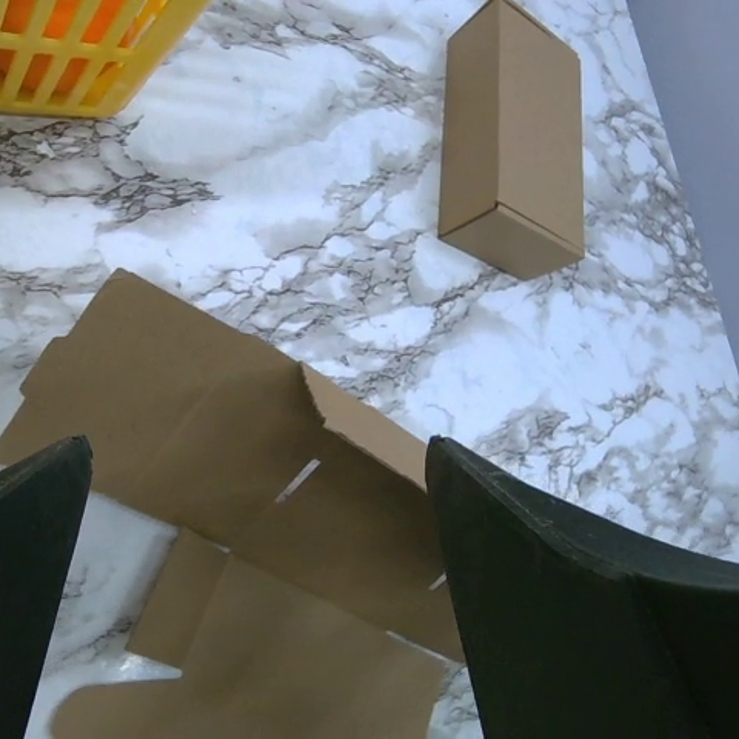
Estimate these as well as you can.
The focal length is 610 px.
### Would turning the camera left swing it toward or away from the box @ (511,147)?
away from

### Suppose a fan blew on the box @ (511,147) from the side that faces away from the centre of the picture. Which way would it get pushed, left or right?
left

